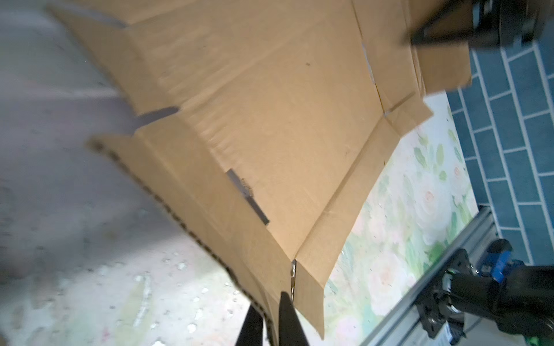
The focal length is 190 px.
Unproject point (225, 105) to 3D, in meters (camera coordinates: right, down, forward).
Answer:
(-0.044, -0.077, 0.190)

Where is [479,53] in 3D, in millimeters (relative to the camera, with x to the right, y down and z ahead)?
(513, -311, 476)

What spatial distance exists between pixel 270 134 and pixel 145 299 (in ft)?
0.618

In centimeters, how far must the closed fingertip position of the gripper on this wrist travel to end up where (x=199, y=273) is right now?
12.0

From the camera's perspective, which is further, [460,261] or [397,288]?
[460,261]

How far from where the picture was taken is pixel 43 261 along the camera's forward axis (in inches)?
5.67

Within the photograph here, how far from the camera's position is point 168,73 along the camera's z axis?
16.8cm

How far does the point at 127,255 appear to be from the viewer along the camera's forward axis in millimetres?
167

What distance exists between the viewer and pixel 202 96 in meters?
0.180

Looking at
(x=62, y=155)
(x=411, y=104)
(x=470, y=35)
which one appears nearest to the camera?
(x=62, y=155)

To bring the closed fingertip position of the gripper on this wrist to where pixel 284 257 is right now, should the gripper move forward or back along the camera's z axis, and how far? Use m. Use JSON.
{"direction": "forward", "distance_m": 0.118}

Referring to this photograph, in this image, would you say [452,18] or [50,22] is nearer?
[50,22]

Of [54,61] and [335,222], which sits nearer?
[54,61]

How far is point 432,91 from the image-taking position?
27.4cm

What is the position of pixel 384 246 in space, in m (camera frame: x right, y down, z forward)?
(0.189, 0.088, 0.318)

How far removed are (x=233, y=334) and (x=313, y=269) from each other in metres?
0.105

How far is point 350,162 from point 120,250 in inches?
11.37

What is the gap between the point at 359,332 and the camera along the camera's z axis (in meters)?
0.274

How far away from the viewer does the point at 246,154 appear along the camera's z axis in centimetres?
20.0

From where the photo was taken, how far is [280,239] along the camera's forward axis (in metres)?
0.216

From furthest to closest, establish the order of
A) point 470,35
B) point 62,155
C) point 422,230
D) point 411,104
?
point 422,230 > point 411,104 > point 470,35 > point 62,155

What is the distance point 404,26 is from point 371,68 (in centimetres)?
6.3

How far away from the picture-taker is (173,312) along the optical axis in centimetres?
17.7

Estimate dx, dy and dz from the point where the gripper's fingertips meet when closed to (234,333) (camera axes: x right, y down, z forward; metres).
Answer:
(-0.034, 0.086, 0.104)

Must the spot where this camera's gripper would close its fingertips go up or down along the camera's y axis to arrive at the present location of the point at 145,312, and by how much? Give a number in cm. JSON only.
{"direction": "down", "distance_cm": 4.9}

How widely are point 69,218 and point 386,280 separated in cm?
39.9

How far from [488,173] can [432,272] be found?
36.2 centimetres
